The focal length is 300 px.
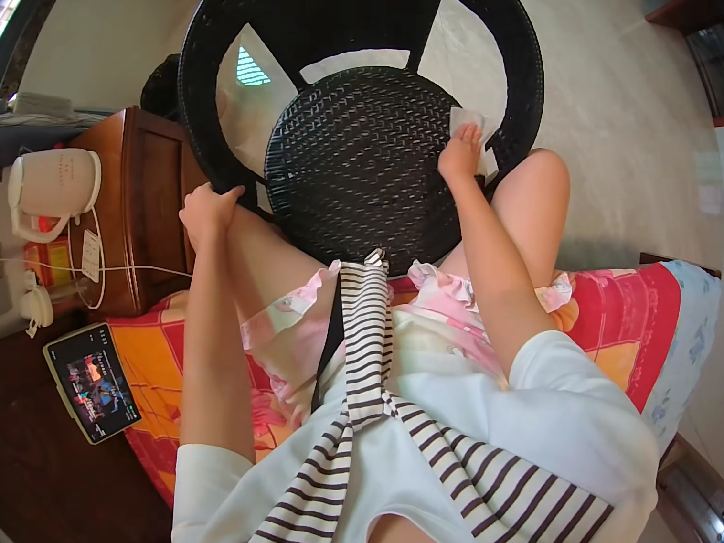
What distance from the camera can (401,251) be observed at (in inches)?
21.76

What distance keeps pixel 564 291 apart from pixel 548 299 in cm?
4.2

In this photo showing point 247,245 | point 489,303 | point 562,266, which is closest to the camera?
point 489,303

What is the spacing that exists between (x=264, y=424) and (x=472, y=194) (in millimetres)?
593

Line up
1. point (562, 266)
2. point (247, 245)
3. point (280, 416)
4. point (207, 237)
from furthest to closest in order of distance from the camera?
point (562, 266) > point (280, 416) > point (247, 245) > point (207, 237)

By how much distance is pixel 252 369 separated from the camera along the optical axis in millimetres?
522

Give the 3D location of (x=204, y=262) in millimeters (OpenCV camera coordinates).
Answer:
(-198, -12, 335)

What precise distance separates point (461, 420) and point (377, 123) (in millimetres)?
514

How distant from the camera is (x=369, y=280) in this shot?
44.9 cm

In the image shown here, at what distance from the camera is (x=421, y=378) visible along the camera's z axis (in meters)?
0.29

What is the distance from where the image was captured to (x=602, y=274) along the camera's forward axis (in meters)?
0.49

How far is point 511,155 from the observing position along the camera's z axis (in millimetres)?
428

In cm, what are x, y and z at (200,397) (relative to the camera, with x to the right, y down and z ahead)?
(-15.0, 11.7, 22.6)

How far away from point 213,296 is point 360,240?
1.023 ft

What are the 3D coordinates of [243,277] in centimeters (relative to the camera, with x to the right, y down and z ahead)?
(-17.3, 0.9, 40.8)

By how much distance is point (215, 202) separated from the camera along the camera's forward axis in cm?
38.8

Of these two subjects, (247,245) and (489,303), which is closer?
(489,303)

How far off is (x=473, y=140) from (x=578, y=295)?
36.4 cm

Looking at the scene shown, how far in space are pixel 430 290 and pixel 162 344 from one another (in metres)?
0.55

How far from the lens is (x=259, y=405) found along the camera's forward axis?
1.732 ft

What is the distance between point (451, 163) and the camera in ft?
1.43

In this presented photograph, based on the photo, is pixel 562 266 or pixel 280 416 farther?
pixel 562 266

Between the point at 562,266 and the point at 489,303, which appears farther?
the point at 562,266
